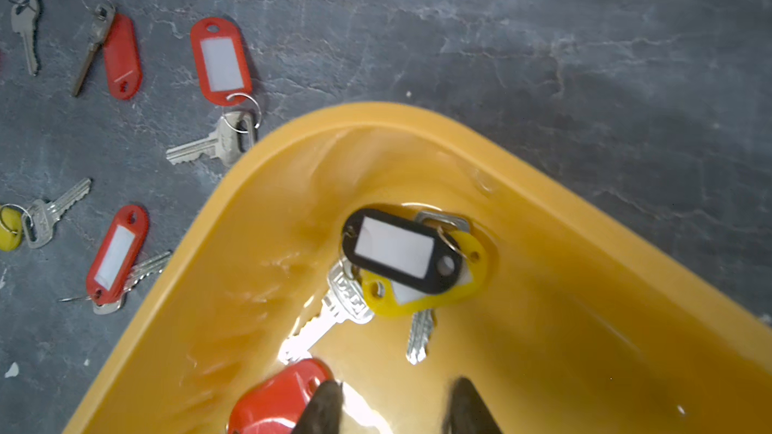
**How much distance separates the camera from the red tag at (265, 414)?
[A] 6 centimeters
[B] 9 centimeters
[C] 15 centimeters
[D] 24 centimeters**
[C] 15 centimeters

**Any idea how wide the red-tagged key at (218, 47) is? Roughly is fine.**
2 centimeters

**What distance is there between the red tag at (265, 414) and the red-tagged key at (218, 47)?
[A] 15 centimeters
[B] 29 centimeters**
[A] 15 centimeters

